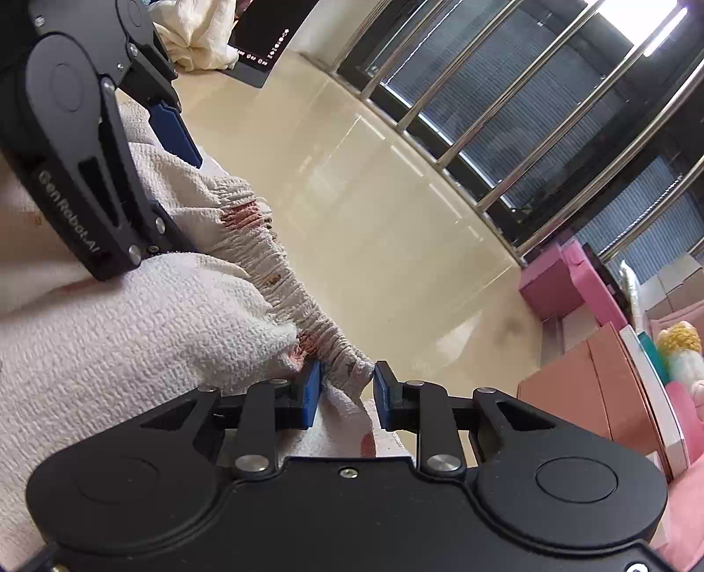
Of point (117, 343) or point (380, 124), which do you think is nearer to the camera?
point (117, 343)

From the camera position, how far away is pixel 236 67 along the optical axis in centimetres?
39.2

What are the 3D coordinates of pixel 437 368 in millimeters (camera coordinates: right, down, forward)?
(71, 62, 247)

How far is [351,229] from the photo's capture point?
29.6 centimetres

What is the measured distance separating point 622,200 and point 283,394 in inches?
30.91

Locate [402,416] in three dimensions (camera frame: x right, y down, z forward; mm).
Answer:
(17, 38, 92)

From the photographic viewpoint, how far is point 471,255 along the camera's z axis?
1.491ft

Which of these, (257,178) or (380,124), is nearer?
(257,178)

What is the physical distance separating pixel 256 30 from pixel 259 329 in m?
0.536

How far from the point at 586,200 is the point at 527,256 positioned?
0.598 feet

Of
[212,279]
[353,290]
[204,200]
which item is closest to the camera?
[212,279]

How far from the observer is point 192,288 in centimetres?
11.0

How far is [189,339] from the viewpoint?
98mm

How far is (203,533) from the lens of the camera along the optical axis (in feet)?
0.119

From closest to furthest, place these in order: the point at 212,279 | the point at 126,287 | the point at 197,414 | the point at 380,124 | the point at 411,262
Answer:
the point at 197,414 < the point at 126,287 < the point at 212,279 < the point at 411,262 < the point at 380,124

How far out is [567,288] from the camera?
0.461m

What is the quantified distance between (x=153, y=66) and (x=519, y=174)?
0.654 meters

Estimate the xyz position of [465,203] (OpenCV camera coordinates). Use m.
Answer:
(0.248, -0.177, 0.639)

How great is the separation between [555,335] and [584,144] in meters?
0.441

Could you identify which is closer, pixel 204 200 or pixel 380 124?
pixel 204 200

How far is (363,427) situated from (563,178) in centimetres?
72.2

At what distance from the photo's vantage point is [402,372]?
0.724 feet

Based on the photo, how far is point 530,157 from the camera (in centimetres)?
54.9
